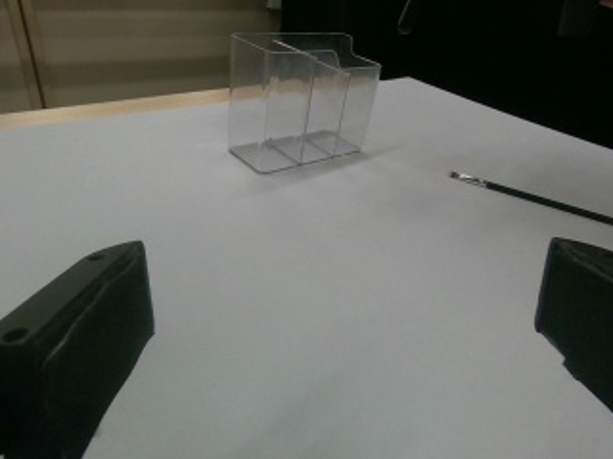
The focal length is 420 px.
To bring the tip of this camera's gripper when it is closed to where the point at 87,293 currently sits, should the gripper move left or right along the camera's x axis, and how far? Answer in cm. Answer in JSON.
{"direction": "left", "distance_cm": 4.6}

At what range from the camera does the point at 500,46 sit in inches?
37.59

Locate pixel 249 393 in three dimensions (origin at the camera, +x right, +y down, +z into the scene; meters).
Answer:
(-0.025, 0.072, 0.182)

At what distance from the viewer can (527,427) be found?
7.40 inches

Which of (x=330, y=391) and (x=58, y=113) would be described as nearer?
(x=330, y=391)

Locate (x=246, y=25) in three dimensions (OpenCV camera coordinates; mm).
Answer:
(-249, -842, 1699)

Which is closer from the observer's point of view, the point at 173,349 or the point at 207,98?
the point at 173,349

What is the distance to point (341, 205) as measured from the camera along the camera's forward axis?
12.84 inches

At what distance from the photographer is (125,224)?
266 mm

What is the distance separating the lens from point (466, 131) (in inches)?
20.25

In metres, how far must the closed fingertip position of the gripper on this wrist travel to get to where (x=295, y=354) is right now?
0.106

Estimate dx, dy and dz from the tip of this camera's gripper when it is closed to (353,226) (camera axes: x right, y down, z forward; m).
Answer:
(0.025, -0.009, 0.190)

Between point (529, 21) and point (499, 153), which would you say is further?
point (529, 21)

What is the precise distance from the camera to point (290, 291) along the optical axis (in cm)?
23.8

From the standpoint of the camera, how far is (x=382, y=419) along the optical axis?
0.593 ft

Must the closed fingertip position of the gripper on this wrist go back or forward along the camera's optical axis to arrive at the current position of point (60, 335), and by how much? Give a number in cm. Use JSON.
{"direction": "back", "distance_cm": 5.3}

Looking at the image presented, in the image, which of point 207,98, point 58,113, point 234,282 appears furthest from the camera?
point 207,98

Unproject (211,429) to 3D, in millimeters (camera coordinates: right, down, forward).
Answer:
(-38, 81, 166)

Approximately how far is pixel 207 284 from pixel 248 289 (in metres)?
0.023

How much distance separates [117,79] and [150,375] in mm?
1536

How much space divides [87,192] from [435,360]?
25.4cm

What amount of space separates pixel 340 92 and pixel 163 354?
0.256 m

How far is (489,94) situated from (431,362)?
3.166 feet

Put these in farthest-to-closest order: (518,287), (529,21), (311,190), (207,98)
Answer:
(529,21) > (207,98) > (311,190) > (518,287)

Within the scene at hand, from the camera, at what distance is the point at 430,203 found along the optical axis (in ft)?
1.143

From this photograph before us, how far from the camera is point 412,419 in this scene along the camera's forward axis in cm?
18.3

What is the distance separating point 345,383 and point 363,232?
12.8cm
